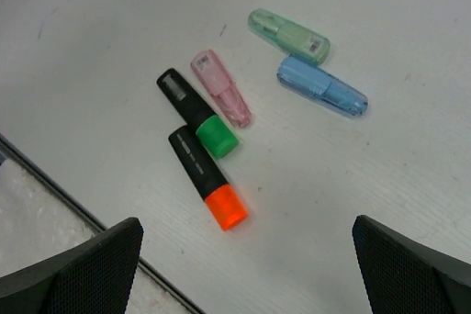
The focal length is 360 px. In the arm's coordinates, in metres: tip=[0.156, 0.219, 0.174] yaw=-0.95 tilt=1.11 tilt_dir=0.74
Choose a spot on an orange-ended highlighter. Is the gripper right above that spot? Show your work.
Orange-ended highlighter: at (221, 199)
Spot straight below the gripper: (296, 234)
Gap right in the image ~ -0.061 m
Gap up in the image ~ 0.029 m
Image right, in the arm's axes = (cos(yaw), sin(yaw)) = (cos(-0.95), sin(-0.95)) = (0.582, -0.813)
Image up, in the arm's axes = (-sin(yaw), cos(yaw)) = (0.813, 0.582)
Move = gap right * image right + gap up * image up = -0.061 * (0.582, -0.813) + 0.029 * (0.813, 0.582) = (-0.012, 0.066) m
New position = tip + move = (0.156, 0.219) + (-0.012, 0.066) = (0.144, 0.285) m
Length of the move = sqrt((-0.012)**2 + 0.066**2) = 0.067 m
Lined up (within 0.02 m)? 0.067 >= 0.02, so no
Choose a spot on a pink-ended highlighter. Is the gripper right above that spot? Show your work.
Pink-ended highlighter: at (207, 66)
Spot straight below the gripper: (296, 234)
Gap right in the image ~ -0.077 m
Gap up in the image ~ 0.154 m
Image right, in the arm's axes = (cos(yaw), sin(yaw)) = (cos(-0.95), sin(-0.95)) = (0.582, -0.813)
Image up, in the arm's axes = (-sin(yaw), cos(yaw)) = (0.813, 0.582)
Move = gap right * image right + gap up * image up = -0.077 * (0.582, -0.813) + 0.154 * (0.813, 0.582) = (0.080, 0.152) m
New position = tip + move = (0.156, 0.219) + (0.080, 0.152) = (0.236, 0.371) m
Length of the move = sqrt(0.080**2 + 0.152**2) = 0.172 m
Lined up (within 0.02 m)? 0.172 >= 0.02, so no
